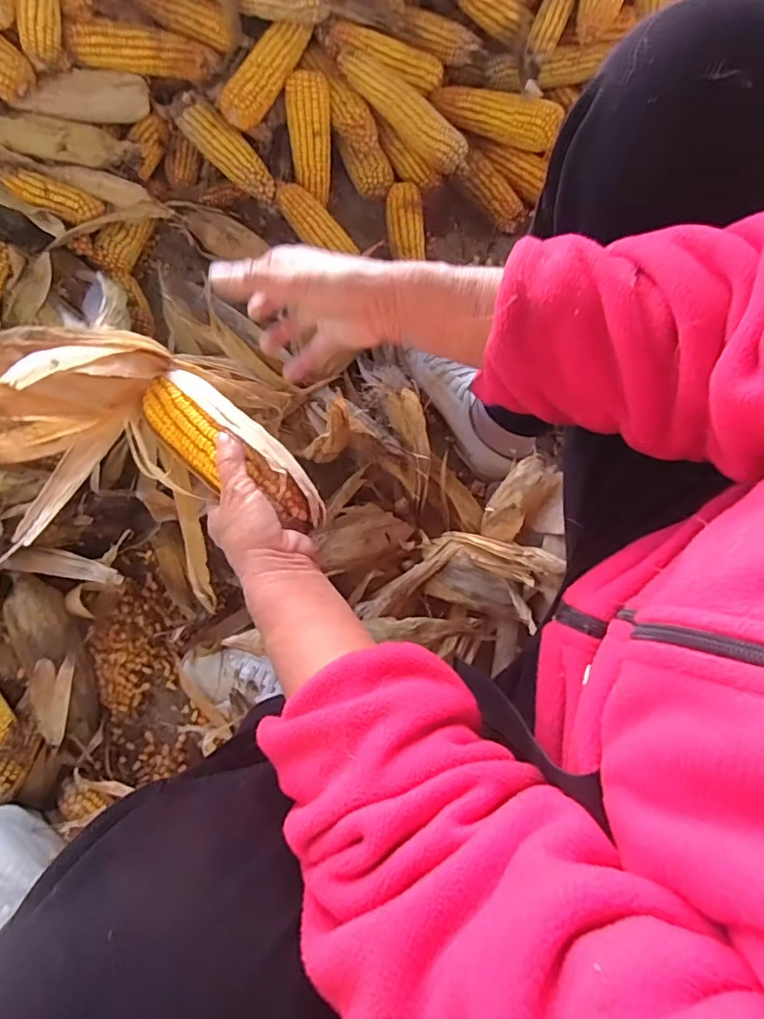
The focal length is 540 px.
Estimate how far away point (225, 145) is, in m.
0.69
